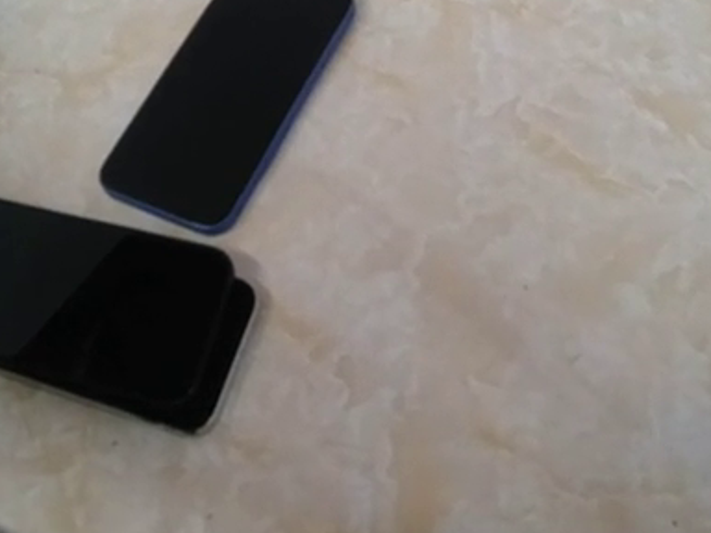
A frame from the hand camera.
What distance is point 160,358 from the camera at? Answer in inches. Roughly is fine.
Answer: ~15 in
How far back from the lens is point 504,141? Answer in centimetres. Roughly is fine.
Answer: ~43 cm
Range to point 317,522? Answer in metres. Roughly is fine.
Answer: ~0.36 m
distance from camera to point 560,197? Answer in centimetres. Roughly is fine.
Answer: ~41 cm
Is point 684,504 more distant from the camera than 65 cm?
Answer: nope
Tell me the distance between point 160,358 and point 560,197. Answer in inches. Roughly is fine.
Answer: ~7 in
